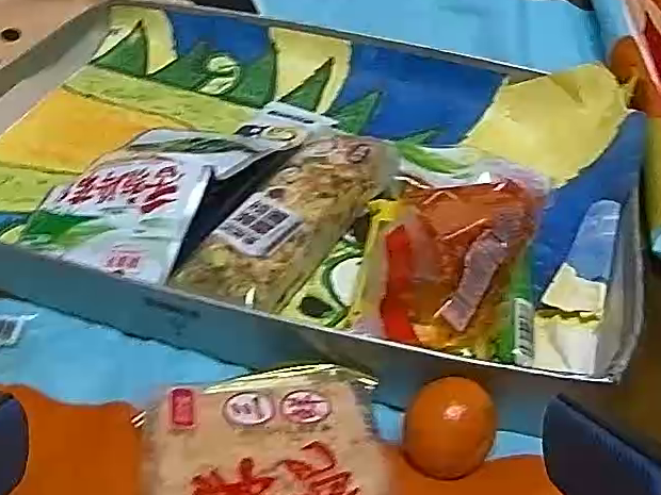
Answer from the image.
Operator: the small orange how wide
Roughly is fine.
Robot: approx. 3cm
